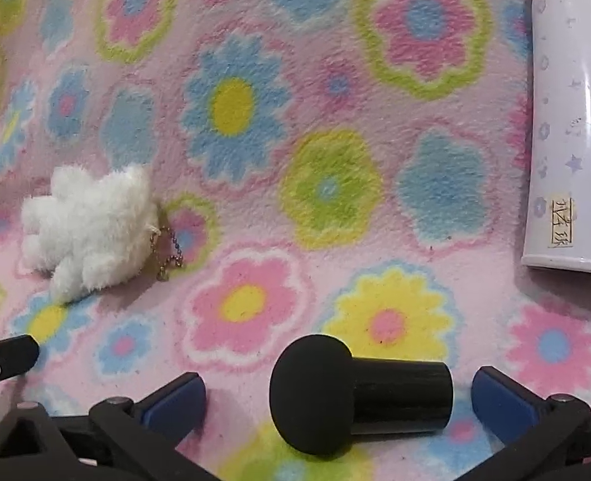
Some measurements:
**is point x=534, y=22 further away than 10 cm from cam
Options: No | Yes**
Yes

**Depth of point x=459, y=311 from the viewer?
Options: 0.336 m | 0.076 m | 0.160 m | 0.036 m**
0.160 m

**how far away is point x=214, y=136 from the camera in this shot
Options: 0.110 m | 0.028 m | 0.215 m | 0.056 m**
0.215 m

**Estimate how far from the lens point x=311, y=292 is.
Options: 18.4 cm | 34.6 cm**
18.4 cm

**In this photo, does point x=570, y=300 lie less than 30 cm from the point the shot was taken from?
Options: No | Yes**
Yes

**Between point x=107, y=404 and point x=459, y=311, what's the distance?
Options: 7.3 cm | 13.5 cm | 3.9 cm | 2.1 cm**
13.5 cm

